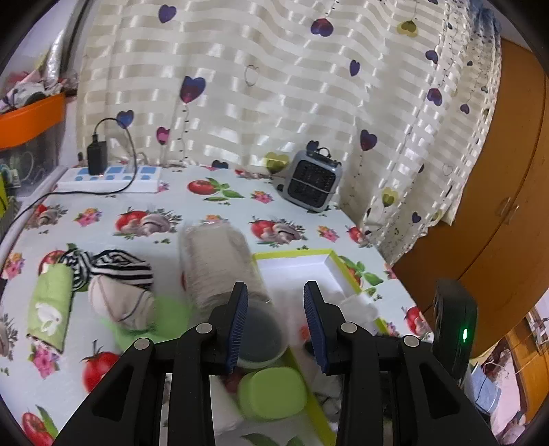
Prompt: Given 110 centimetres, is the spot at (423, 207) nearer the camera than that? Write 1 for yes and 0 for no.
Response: 1

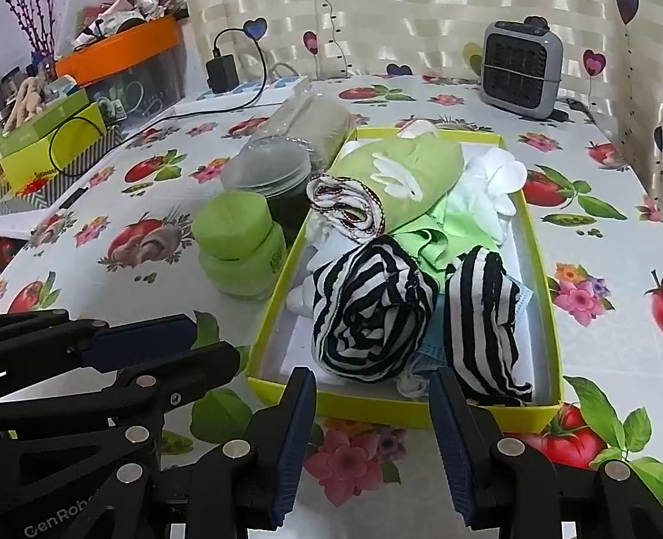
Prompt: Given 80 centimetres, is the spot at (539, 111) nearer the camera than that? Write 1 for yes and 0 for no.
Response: 1

